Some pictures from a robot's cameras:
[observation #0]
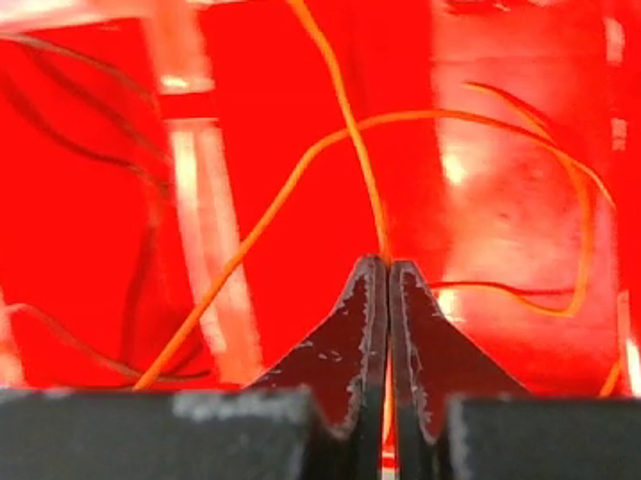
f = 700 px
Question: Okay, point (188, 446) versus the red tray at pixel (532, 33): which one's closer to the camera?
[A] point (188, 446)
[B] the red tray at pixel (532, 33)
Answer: A

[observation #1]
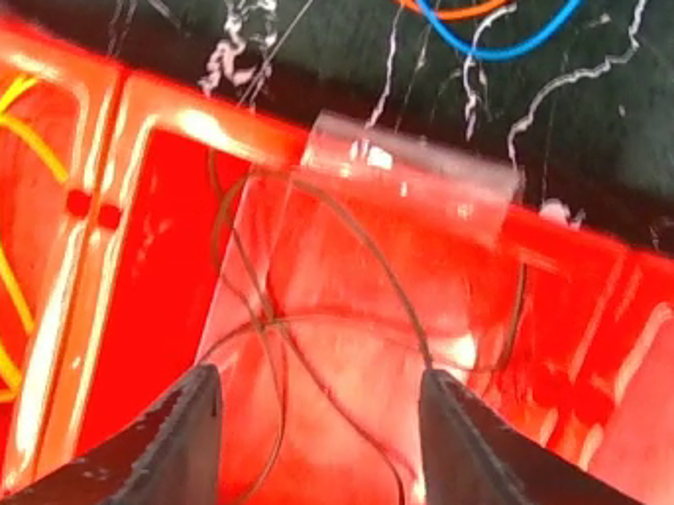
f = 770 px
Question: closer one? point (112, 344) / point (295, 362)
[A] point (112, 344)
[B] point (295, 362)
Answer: A

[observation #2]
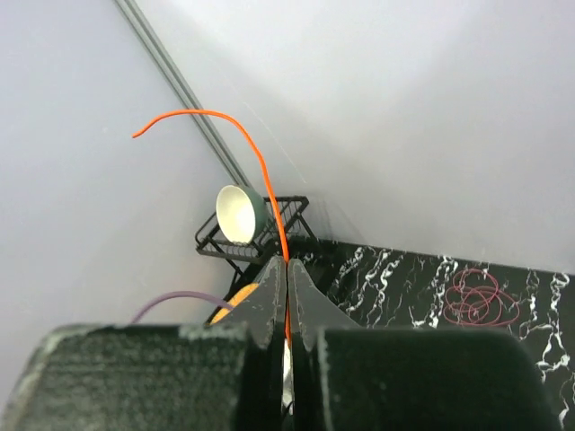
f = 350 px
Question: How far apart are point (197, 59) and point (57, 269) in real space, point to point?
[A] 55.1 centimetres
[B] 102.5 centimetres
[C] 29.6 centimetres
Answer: A

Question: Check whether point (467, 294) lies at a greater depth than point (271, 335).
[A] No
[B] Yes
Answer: B

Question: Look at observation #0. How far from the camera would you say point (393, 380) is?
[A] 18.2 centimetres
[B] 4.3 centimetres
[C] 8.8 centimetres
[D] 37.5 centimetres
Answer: C

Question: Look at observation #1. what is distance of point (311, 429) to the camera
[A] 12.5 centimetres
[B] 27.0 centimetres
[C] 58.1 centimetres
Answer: B

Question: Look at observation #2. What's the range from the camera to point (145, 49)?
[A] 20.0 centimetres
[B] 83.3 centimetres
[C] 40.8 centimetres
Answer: B

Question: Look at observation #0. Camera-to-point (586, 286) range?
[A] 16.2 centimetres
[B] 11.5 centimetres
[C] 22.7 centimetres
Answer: C

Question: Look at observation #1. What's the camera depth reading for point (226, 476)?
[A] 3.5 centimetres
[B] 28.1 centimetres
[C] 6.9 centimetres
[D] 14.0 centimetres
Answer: B

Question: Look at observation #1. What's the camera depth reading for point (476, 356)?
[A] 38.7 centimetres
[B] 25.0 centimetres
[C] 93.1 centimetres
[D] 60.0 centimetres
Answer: B

